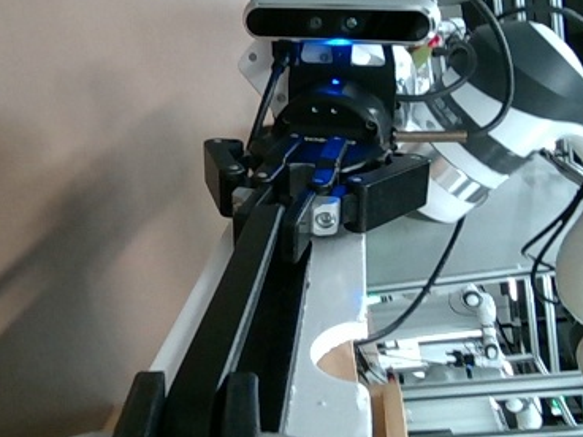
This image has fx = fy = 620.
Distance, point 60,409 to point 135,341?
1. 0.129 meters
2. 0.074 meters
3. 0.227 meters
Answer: 1.
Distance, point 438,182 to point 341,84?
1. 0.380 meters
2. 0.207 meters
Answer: 2.
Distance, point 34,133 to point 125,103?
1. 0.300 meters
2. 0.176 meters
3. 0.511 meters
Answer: 2.
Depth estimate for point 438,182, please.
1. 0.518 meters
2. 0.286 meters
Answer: 1.
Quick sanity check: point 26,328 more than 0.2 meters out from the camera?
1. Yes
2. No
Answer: 1.
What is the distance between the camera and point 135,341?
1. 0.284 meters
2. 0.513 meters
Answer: 2.
